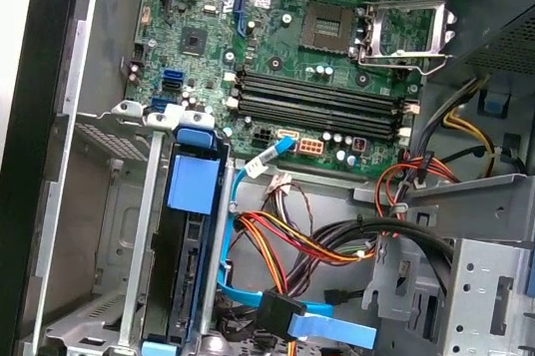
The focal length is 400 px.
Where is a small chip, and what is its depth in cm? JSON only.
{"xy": [194, 37], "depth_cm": 33.1}
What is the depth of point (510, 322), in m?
0.189
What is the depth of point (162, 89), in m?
0.330
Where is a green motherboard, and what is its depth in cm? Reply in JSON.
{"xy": [291, 36], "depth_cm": 33.5}
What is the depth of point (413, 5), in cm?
32.1
